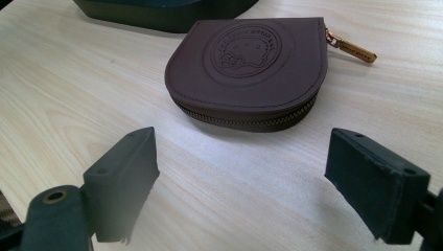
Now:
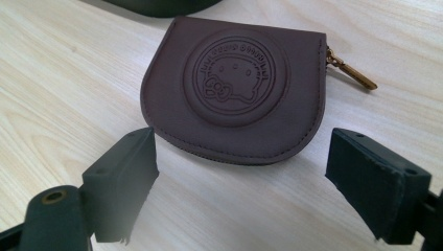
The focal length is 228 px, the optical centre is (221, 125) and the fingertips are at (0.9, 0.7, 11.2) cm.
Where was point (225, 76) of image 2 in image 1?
[238, 51]
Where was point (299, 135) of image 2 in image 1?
[304, 87]
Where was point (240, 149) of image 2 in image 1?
[251, 101]
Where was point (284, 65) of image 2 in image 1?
[289, 38]
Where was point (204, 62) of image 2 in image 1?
[220, 44]
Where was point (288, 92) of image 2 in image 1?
[293, 56]
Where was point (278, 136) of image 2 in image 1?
[285, 89]
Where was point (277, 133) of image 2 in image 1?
[284, 87]
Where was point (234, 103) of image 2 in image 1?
[246, 68]
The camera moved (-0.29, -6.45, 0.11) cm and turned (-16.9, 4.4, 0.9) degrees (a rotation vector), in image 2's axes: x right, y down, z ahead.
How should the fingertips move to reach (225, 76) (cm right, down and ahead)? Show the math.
Same point in image 1: (238, 51)
Lens distortion: small
Corrected for the turn = (238, 51) rotated by (16.9, -4.4, -0.9) degrees = (220, -34)
Shift in y = -34 - 76 = -110 px
Pixels from centre = -34 - 125 = -159 px
Depth = (focal length * move down - pixels from centre * move ahead) / shift = (228 * (-6.45) - (-159) * 0.11) / (-110) = (-1470.6 - (-17.49)) / (-110) = -1453.11 / (-110) = 13.2 cm
Right of the camera = (x - centre x) * depth / focal length = (225 - 221) * 13.2 / 228 = 0.2 cm
Down from the camera = (y - centre y) * depth / focal length = (76 - 125) * 13.2 / 228 = -2.8 cm
From the fingertips = (right, down, depth) - fingertips = (0.2, -2.8, 13.2) - (0.9, 0.7, 11.2) = (-0.7, -3.5, 2.0) cm
Would the fingertips close on that exact spot? no
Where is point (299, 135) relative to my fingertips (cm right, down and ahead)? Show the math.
Same point in image 1: (304, 87)
Lens distortion: small
Corrected for the turn = (304, 87) rotated by (16.9, -4.4, -0.9) degrees = (291, 13)
Shift in y = 13 - 135 = -122 px
Pixels from centre = 13 - 125 = -112 px
Depth = (focal length * move down - pixels from centre * move ahead) / shift = (228 * (-6.45) - (-112) * 0.11) / (-122) = (-1470.6 - (-12.32)) / (-122) = -1458.28 / (-122) = 12.0 cm
Right of the camera = (x - centre x) * depth / focal length = (299 - 221) * 12.0 / 228 = 4.1 cm
Down from the camera = (y - centre y) * depth / focal length = (135 - 125) * 12.0 / 228 = 0.5 cm
From the fingertips = (right, down, depth) - fingertips = (4.1, 0.5, 12.0) - (0.9, 0.7, 11.2) = (3.2, -0.2, 0.8) cm
Would the fingertips close on that exact spot? maybe
